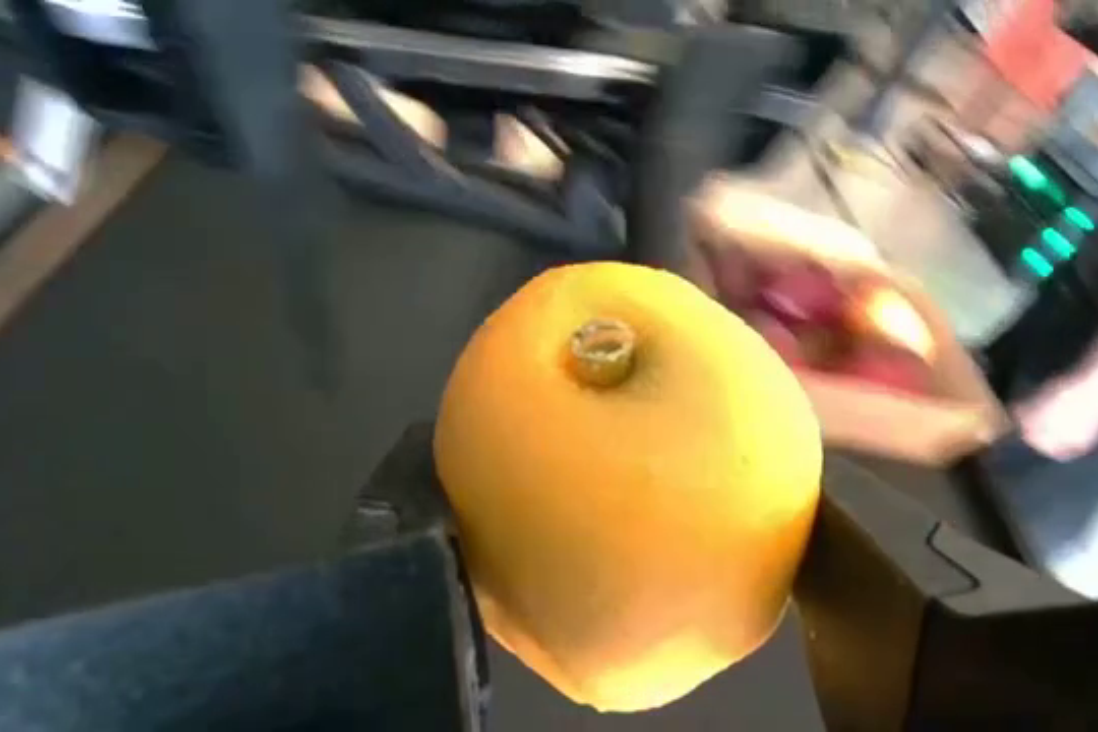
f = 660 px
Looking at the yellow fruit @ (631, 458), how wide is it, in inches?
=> Approx. 2.1 inches.
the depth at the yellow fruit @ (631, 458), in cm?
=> Approx. 7.5 centimeters.
